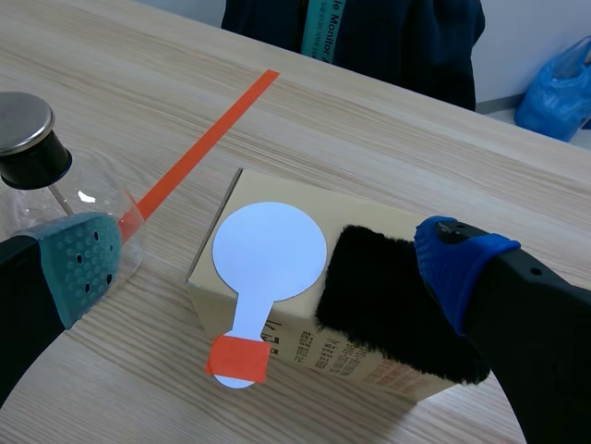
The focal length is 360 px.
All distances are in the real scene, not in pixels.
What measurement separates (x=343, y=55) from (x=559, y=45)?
4.964ft

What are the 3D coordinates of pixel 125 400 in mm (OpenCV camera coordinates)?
(-130, 133, 263)

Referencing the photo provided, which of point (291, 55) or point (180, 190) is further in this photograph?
point (291, 55)

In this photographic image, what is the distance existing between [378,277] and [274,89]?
358mm

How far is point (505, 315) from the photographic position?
79mm

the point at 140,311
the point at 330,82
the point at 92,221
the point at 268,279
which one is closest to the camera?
the point at 92,221

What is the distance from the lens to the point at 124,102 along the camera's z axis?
1.478 ft

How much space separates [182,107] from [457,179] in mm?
346

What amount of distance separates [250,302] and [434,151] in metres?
0.334

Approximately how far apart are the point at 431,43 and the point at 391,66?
0.073 m

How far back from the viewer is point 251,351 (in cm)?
18.7

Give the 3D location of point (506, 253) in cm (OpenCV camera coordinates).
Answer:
(4.7, 0.8, 8.3)

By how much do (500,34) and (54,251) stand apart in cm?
170.9

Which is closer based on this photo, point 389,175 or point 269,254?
point 269,254

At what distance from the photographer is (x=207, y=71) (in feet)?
1.644

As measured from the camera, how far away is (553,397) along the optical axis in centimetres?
6.6

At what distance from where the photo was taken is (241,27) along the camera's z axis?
608 millimetres

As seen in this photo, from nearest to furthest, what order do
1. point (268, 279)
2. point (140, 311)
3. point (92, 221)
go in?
point (92, 221) → point (268, 279) → point (140, 311)

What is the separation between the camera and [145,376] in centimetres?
27.3

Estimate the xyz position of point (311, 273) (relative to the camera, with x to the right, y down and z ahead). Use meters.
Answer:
(0.006, 0.032, 0.217)

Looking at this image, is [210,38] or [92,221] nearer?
[92,221]

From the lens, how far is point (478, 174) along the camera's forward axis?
427mm

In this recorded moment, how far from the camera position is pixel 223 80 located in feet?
1.612
